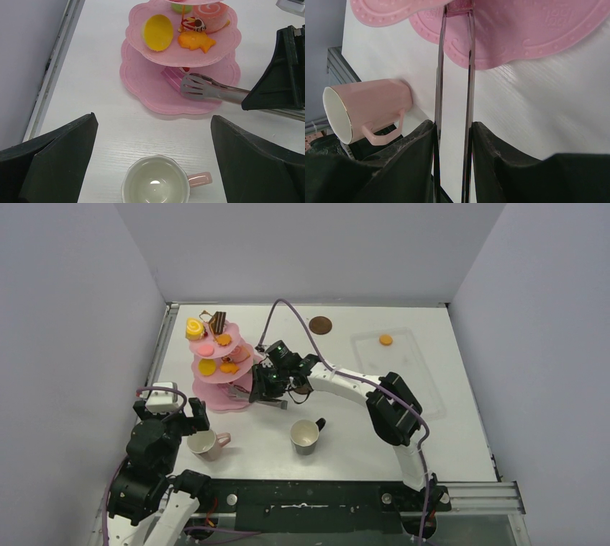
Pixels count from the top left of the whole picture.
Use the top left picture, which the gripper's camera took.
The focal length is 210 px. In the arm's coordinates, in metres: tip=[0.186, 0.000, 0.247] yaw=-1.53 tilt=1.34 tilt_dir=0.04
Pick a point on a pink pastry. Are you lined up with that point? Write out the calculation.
Pink pastry: at (173, 76)
Spot straight below the gripper: (157, 152)
Error right in the image ≈ 0.027 m
Error up in the image ≈ 0.175 m
Image right, in the arm's axes = (cos(yaw), sin(yaw)) = (cos(-1.53), sin(-1.53)) = (0.041, -0.999)
Image up, in the arm's axes = (-sin(yaw), cos(yaw)) = (0.999, 0.041)
Move = error right × image right + error up × image up = 0.027 × (0.041, -0.999) + 0.175 × (0.999, 0.041) = (0.176, -0.020) m
Goal = tip + move = (0.186, 0.000) + (0.176, -0.020) = (0.362, -0.020) m
Distance to move = √(0.176² + (-0.020)²) = 0.177 m
Lined up (within 0.02 m)? 0.177 ≥ 0.02, so no
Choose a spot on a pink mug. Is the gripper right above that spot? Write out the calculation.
Pink mug: at (156, 183)
Spot straight below the gripper: (157, 152)
Error right in the image ≈ -0.002 m
Error up in the image ≈ -0.036 m
Image right, in the arm's axes = (cos(yaw), sin(yaw)) = (cos(-1.53), sin(-1.53)) = (0.041, -0.999)
Image up, in the arm's axes = (-sin(yaw), cos(yaw)) = (0.999, 0.041)
Move = error right × image right + error up × image up = -0.002 × (0.041, -0.999) + (-0.036) × (0.999, 0.041) = (-0.036, 0.001) m
Goal = tip + move = (0.186, 0.000) + (-0.036, 0.001) = (0.150, 0.001) m
Distance to move = √((-0.036)² + 0.001²) = 0.036 m
Lined up (within 0.02 m)? 0.036 ≥ 0.02, so no
